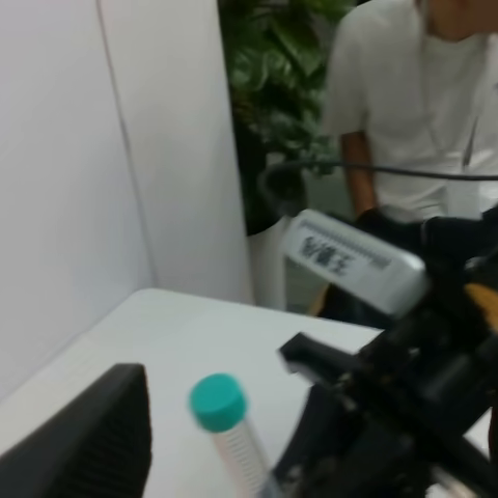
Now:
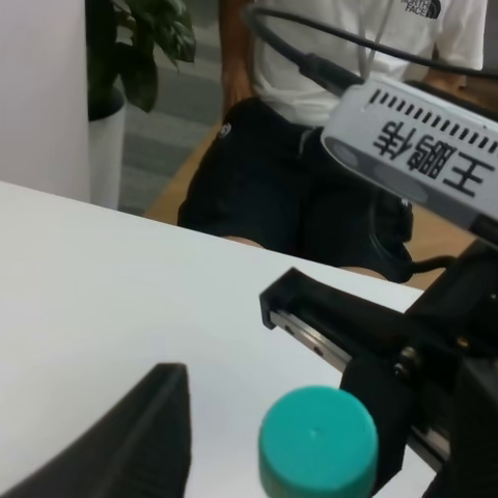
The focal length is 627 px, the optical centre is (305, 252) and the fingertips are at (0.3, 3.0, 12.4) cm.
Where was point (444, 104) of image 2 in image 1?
[333, 223]
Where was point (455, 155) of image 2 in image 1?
[335, 253]
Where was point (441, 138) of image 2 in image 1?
[329, 244]
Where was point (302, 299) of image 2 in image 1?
[304, 351]
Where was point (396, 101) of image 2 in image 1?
[308, 228]
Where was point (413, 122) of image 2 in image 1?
[317, 236]
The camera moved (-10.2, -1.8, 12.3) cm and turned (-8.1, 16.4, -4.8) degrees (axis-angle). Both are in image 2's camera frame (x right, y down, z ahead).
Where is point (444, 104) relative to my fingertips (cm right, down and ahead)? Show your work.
Match in image 1: (333, 223)
Lens distortion: small
Corrected for the turn = (333, 223) rotated by (8.1, -16.4, 4.8) degrees = (156, 125)
Parallax in x = 156 - 444 = -288 px
Pixels from centre = 156 - 305 = -149 px
Depth = (focal length · move right - pixels from centre · move ahead) / parallax = (627 · (-10.2) - (-149) · 12.3) / (-288) = (-6395.4 - (-1832.7)) / (-288) = -4562.7 / (-288) = 15.8 cm
Right of the camera = (x - centre x) · depth / focal length = (444 - 305) · 15.8 / 627 = 3.5 cm
Down from the camera = (y - centre y) · depth / focal length = (104 - 252) · 15.8 / 627 = -3.7 cm
Offset = (right, down, depth) - fingertips = (3.5, -3.7, 15.8) - (0.3, 3.0, 12.4) = (3.2, -6.7, 3.4) cm
Is that point where the fingertips would close? no
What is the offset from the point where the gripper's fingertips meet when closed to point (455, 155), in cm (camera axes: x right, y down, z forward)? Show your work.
Match in image 1: (335, 253)
Lens distortion: small
Corrected for the turn = (335, 253) rotated by (8.1, -16.4, 4.8) degrees = (156, 157)
Parallax in x = 156 - 455 = -299 px
Pixels from centre = 156 - 305 = -149 px
Depth = (focal length · move right - pixels from centre · move ahead) / parallax = (627 · (-10.2) - (-149) · 12.3) / (-299) = (-6395.4 - (-1832.7)) / (-299) = -4562.7 / (-299) = 15.3 cm
Right of the camera = (x - centre x) · depth / focal length = (455 - 305) · 15.3 / 627 = 3.7 cm
Down from the camera = (y - centre y) · depth / focal length = (155 - 252) · 15.3 / 627 = -2.4 cm
Offset = (right, down, depth) - fingertips = (3.7, -2.4, 15.3) - (0.3, 3.0, 12.4) = (3.4, -5.4, 2.9) cm
Is that point where the fingertips would close? no
